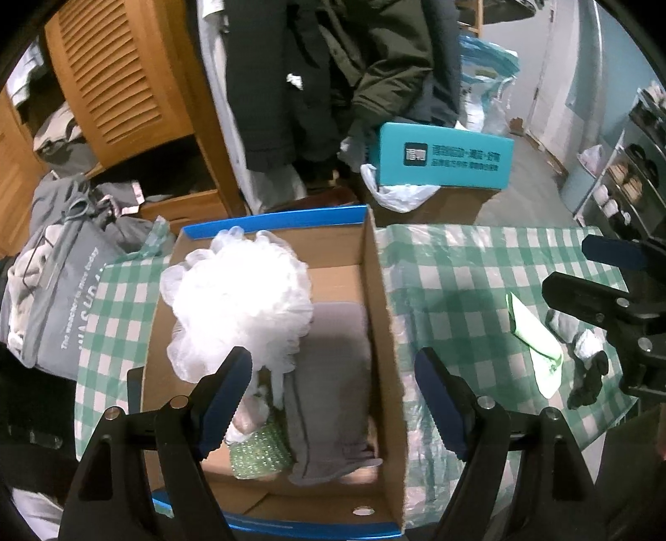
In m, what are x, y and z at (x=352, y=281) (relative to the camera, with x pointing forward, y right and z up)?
(0.340, 0.026, -0.015)

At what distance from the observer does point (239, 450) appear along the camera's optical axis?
8.46 inches

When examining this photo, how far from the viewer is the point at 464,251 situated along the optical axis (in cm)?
35.2

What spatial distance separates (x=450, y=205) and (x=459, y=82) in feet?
1.021

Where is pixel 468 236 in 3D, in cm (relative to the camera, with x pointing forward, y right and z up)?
(35.9, 21.1, 5.5)

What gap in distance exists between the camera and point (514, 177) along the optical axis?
3.421 ft

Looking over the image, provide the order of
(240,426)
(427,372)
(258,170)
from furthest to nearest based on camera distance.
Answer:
(258,170), (240,426), (427,372)

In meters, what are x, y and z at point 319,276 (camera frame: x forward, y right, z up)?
(0.349, -0.018, -0.009)

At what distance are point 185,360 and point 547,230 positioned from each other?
59.0 cm

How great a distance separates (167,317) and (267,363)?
0.123 m

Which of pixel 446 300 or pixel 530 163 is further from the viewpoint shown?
pixel 530 163

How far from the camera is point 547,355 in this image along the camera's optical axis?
25.9cm

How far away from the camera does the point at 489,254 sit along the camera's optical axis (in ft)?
1.154

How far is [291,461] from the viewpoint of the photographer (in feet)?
0.718

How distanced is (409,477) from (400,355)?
14.5cm

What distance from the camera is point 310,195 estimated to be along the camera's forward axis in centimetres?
82.5

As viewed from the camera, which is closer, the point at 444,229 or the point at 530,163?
the point at 444,229

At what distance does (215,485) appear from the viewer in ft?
0.640

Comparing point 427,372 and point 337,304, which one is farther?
point 337,304

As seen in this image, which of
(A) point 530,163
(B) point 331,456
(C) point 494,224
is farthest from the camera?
(A) point 530,163

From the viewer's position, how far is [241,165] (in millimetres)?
593

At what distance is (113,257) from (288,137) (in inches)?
18.54

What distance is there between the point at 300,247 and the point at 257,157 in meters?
0.311
